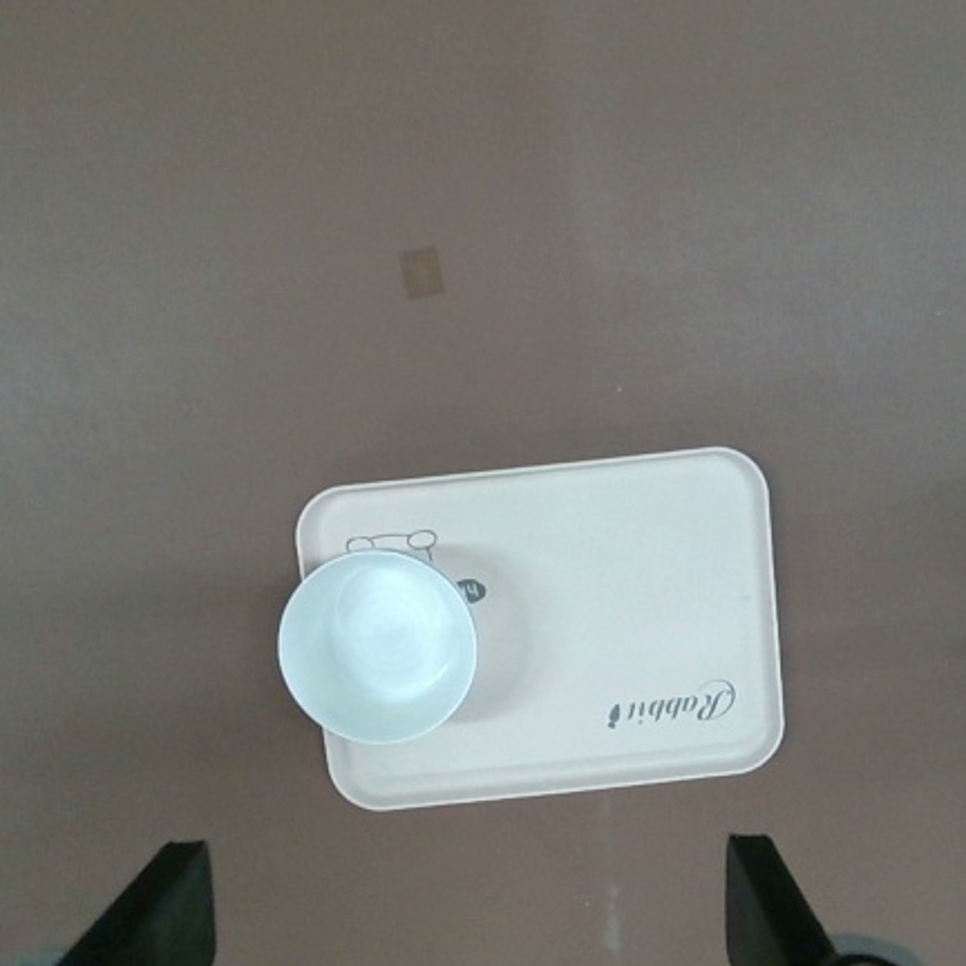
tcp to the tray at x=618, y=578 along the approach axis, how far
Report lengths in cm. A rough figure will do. about 41 cm
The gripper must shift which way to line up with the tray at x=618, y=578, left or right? right
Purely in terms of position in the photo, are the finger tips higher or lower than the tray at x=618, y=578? lower
